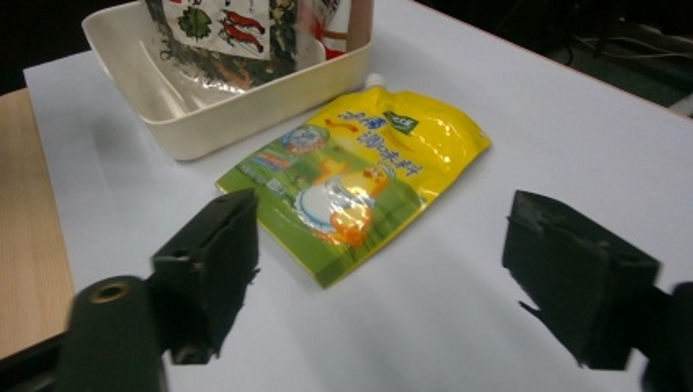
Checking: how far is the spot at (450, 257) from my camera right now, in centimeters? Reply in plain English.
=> The spot at (450, 257) sits 24.1 cm from the camera.
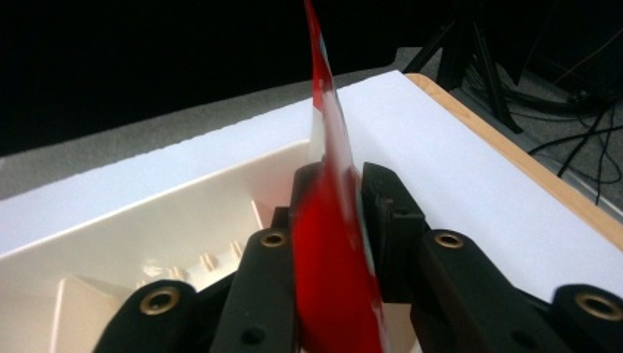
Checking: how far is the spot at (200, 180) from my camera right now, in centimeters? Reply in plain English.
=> The spot at (200, 180) sits 20.6 cm from the camera.
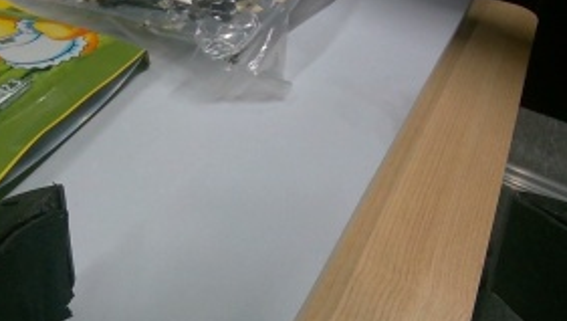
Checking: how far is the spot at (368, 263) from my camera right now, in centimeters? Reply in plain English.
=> The spot at (368, 263) sits 19.1 cm from the camera.
